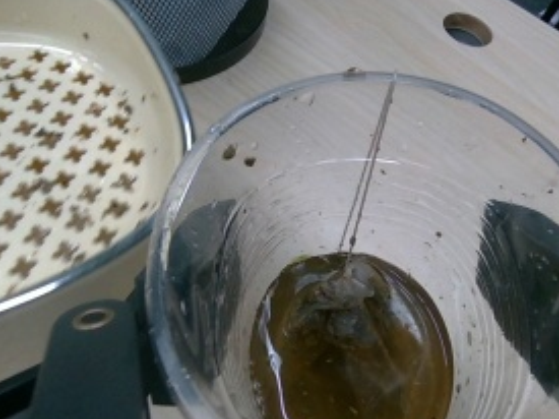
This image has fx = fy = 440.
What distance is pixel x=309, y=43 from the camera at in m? 0.371 m
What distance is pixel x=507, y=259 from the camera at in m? 0.108 m
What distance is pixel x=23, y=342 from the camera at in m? 0.135 m
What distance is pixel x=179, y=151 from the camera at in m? 0.158 m
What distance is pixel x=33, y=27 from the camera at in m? 0.193 m
